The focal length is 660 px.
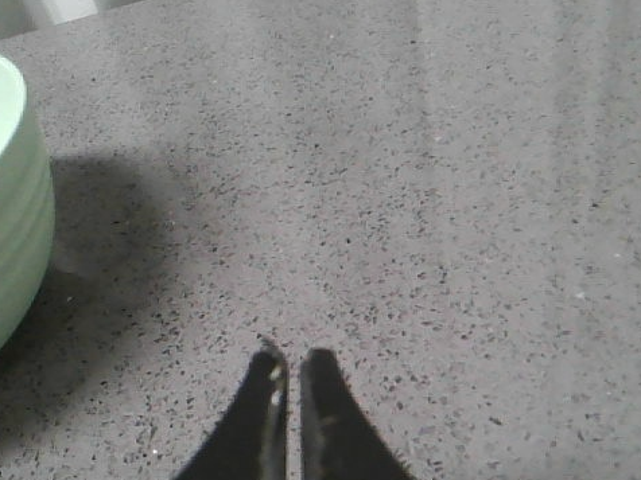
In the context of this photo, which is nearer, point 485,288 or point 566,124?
point 485,288

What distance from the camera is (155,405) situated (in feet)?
0.804

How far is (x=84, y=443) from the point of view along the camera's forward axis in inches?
9.40

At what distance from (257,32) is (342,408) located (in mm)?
410

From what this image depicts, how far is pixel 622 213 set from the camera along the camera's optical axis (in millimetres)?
272

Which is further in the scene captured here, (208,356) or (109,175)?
(109,175)

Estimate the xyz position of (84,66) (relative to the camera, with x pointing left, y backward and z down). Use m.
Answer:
(0.175, -0.478, -0.129)

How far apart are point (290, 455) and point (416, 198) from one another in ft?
0.692

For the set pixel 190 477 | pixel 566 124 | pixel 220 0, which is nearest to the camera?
pixel 190 477

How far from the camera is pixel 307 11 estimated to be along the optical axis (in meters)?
0.473

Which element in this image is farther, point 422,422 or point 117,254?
point 117,254

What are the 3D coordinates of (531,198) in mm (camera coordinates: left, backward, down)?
(-90, -288, -18)

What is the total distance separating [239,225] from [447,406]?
135 mm

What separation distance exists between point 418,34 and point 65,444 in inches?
12.17

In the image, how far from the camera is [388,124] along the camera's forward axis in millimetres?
349

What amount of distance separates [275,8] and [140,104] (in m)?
0.137

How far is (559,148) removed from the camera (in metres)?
0.308

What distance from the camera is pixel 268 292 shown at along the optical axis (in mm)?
277

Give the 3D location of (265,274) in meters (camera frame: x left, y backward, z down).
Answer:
(0.024, -0.285, 0.015)

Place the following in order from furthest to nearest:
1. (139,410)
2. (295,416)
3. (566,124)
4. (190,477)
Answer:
(566,124) → (139,410) → (295,416) → (190,477)

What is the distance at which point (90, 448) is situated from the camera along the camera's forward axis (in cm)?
23.6

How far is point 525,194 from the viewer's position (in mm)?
290

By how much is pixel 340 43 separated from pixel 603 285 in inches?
9.72
